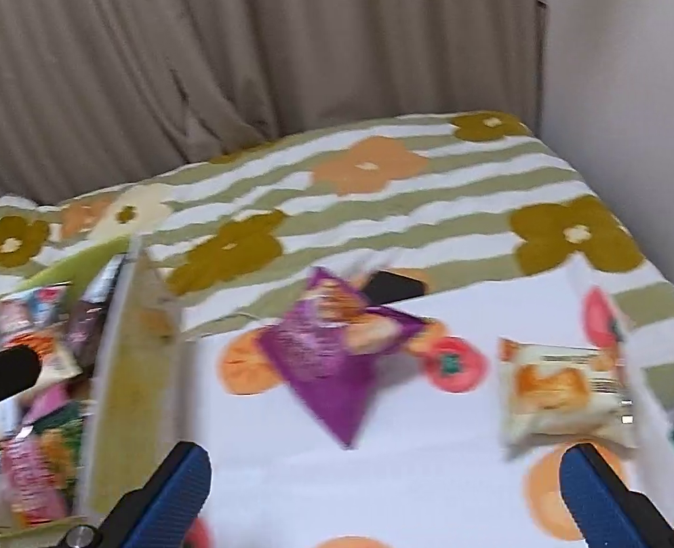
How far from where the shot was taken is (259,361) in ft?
1.325

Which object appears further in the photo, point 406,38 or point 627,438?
point 406,38

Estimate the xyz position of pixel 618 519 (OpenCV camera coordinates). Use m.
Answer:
(0.058, 0.050, 0.061)

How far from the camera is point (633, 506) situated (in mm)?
61

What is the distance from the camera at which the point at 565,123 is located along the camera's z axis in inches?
42.88

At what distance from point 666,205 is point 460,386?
767mm

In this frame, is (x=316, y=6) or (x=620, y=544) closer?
(x=620, y=544)

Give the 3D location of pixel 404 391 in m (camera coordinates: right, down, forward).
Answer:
(0.058, 0.102, 0.348)

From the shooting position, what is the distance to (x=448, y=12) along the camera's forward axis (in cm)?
112.8

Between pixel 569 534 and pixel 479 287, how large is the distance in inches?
10.48

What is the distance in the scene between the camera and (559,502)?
24.1cm

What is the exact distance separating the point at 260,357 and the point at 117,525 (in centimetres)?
34.5

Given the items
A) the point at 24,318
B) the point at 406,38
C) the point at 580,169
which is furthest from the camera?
the point at 406,38

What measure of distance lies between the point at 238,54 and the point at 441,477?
126.7 centimetres

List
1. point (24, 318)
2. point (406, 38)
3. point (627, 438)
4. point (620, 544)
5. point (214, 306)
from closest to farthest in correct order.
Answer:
point (620, 544) → point (627, 438) → point (24, 318) → point (214, 306) → point (406, 38)

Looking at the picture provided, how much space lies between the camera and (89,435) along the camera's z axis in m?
0.218

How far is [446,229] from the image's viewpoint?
2.619ft

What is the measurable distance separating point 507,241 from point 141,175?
131.7 cm

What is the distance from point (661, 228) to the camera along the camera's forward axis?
2.413 feet

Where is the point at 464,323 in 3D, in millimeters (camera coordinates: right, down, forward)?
(124, 47, 391)

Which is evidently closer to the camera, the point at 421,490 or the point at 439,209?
the point at 421,490

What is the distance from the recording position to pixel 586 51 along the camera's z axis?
86.8 centimetres

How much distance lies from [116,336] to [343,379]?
18.1 centimetres
